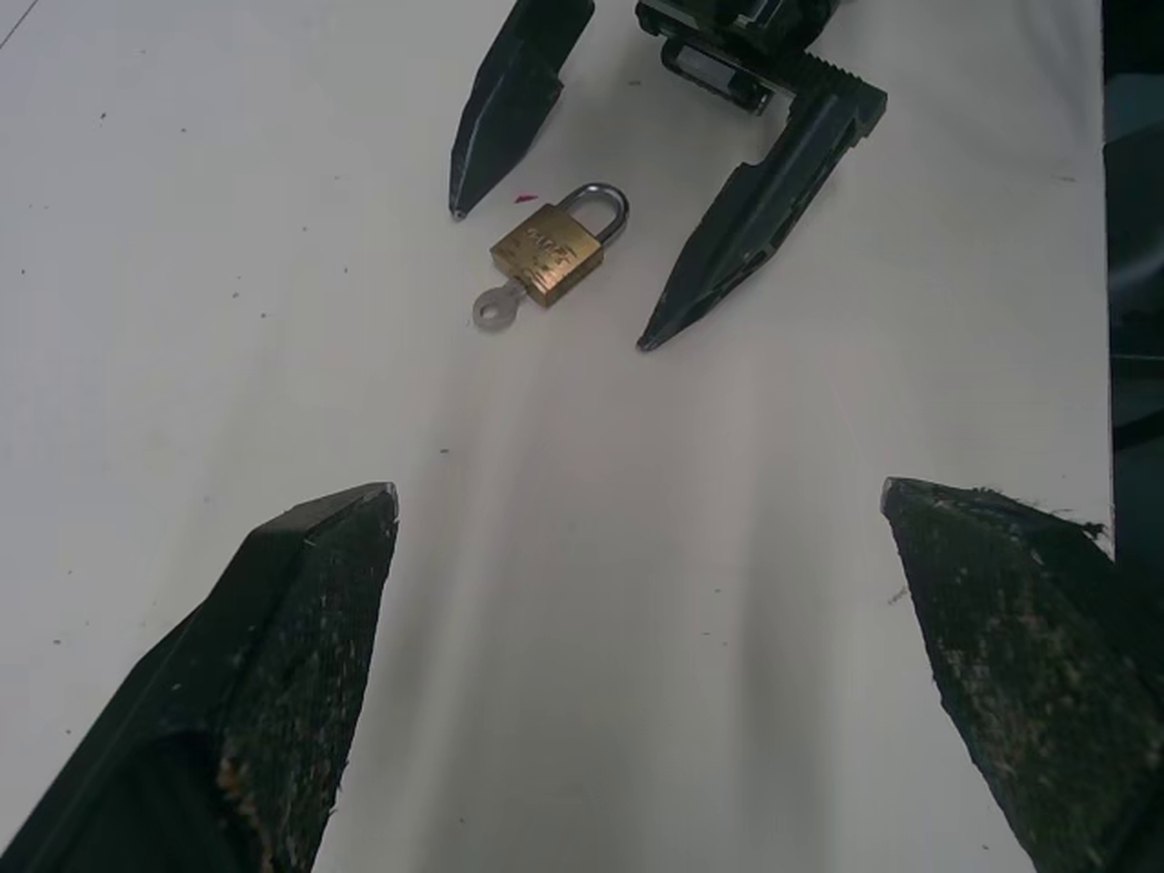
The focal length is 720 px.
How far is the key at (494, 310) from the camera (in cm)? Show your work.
Physical size ≈ 1.6 cm
Opposite edges: (478, 327), (518, 287)
Size in the image = √((518 − 478)² + (327 − 287)²) = 57 px
Depth = focal length × physical size / size in the image = 720 × 1.6 / 57 = 20.2 cm
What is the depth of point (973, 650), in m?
0.081
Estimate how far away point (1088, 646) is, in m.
0.063
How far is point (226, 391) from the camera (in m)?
0.194
